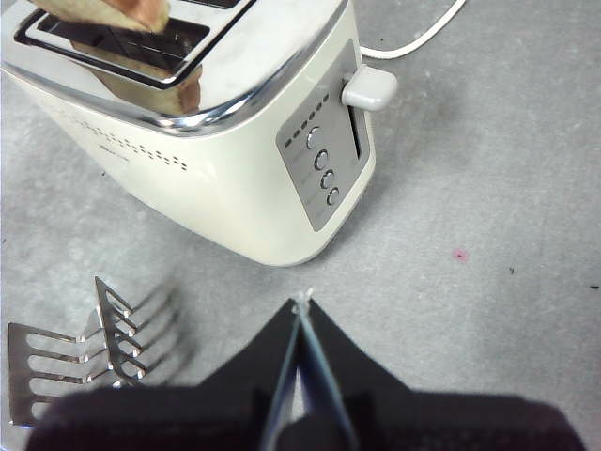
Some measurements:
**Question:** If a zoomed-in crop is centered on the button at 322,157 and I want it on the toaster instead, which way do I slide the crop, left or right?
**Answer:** Left

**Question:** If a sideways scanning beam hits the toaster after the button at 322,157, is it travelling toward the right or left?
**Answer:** Left

